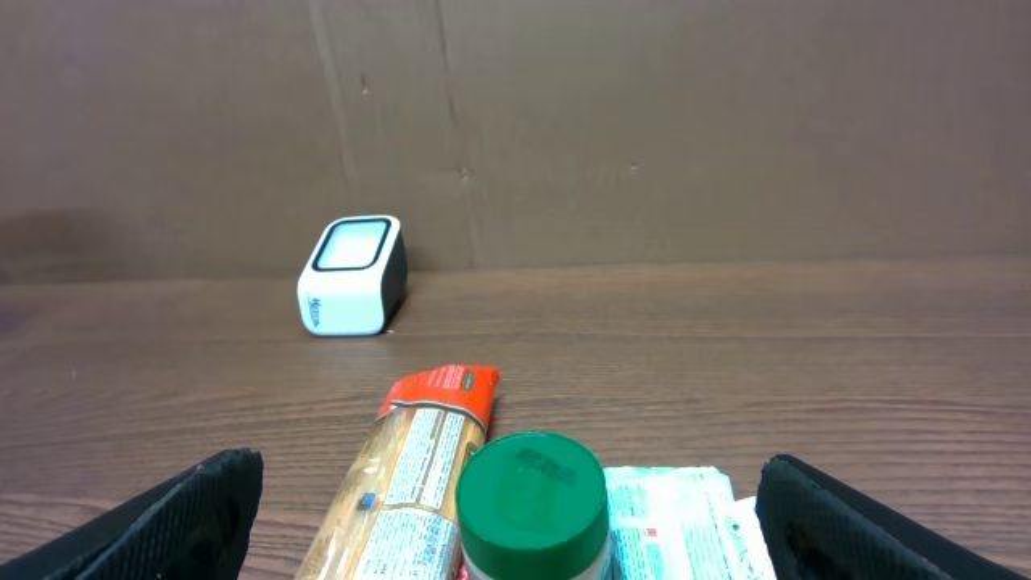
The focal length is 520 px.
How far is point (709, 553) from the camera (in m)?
0.24
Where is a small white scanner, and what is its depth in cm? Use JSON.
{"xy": [351, 281], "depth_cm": 50.9}
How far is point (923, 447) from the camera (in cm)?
32.2
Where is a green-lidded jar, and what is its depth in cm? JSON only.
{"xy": [532, 498], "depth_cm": 21.6}
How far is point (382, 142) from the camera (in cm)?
60.5
